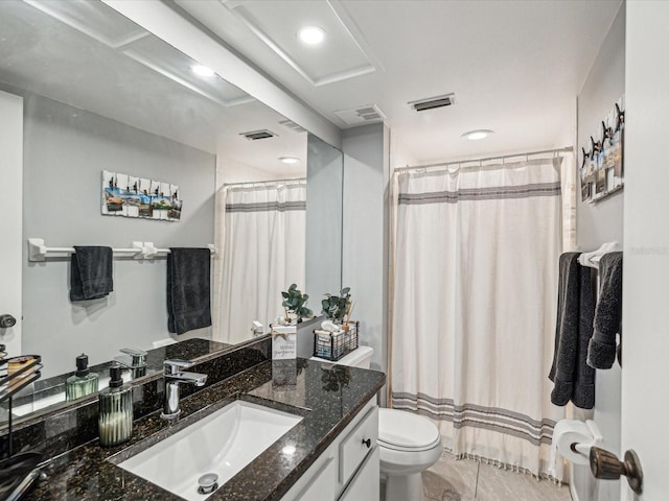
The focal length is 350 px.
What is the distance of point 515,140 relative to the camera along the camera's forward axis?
2729mm

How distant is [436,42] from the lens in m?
1.51

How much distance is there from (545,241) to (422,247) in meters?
0.75

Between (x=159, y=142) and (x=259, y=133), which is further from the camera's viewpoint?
(x=259, y=133)

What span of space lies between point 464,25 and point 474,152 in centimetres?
186

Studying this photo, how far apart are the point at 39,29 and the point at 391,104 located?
5.51 feet

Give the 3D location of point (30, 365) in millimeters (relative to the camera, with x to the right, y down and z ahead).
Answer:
(-783, 298, 891)

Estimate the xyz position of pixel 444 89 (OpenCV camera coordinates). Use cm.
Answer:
(62, -90, 193)

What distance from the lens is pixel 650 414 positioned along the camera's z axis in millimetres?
529

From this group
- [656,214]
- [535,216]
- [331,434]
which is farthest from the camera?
[535,216]

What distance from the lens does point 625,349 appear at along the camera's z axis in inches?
25.5

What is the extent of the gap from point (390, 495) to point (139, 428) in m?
1.35

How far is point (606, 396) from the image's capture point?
1.42 m

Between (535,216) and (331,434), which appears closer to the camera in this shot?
(331,434)

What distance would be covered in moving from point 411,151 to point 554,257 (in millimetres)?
1461

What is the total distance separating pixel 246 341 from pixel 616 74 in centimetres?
189

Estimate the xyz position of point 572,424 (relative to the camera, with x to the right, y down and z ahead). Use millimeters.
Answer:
(1075, 787, 1562)

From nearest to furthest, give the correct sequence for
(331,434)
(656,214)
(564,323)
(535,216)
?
(656,214)
(331,434)
(564,323)
(535,216)

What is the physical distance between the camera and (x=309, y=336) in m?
2.18

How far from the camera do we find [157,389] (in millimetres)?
1180

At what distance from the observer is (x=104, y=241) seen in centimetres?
111

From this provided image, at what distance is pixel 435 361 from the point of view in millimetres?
2428

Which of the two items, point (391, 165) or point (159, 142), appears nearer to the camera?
point (159, 142)
